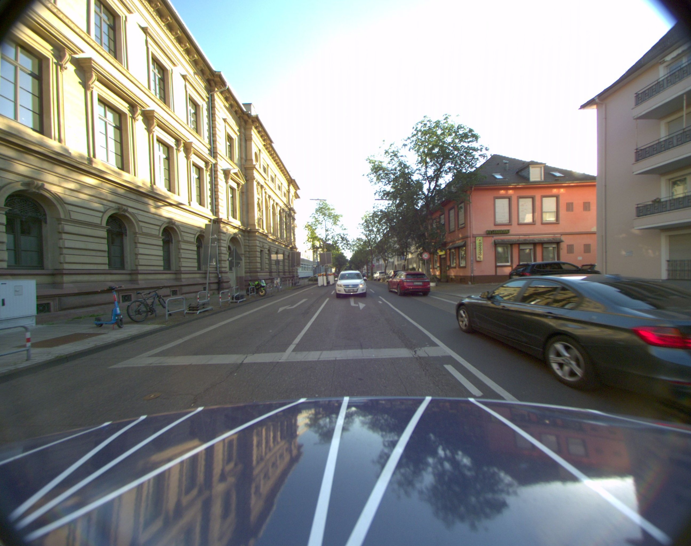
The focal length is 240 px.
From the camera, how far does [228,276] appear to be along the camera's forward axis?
64.8 feet

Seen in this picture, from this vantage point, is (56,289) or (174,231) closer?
(56,289)

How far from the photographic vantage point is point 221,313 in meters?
10.6

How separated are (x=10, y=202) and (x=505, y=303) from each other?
1477cm

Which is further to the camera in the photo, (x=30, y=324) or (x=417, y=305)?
(x=417, y=305)

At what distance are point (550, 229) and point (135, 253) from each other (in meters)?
29.0

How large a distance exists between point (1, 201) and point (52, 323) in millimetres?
3904

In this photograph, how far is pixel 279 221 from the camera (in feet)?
108

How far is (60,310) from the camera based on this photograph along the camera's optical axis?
8.36 m

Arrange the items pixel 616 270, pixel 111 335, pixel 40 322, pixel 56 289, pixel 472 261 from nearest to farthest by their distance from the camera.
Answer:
pixel 111 335, pixel 40 322, pixel 56 289, pixel 616 270, pixel 472 261

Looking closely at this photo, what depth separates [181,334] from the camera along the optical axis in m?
7.28

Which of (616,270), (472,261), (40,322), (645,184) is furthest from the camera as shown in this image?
(472,261)

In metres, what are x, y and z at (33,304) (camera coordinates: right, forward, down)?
(-9.38, 7.26, 0.85)

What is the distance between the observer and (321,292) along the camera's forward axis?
811 inches

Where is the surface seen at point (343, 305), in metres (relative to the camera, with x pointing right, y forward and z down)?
(-0.18, 11.98, 1.49)

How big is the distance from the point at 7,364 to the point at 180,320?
14.2ft

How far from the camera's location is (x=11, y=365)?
472cm

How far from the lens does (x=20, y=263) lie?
26.1ft

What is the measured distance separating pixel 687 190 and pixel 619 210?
8.70 feet

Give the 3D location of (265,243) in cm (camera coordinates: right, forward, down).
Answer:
(-860, 2559, -342)

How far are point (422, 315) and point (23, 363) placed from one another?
33.1 ft

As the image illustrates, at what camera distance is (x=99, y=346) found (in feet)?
19.4
